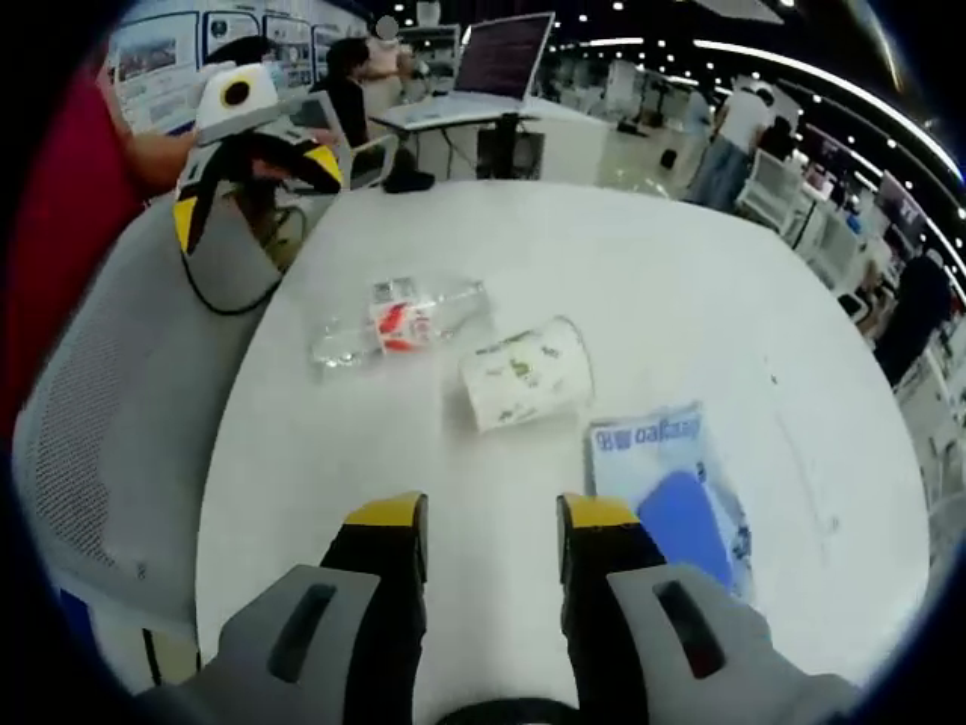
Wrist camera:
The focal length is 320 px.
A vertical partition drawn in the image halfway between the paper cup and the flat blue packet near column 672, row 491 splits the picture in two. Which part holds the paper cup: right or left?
Left.
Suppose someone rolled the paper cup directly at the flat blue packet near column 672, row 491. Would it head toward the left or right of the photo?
Right.
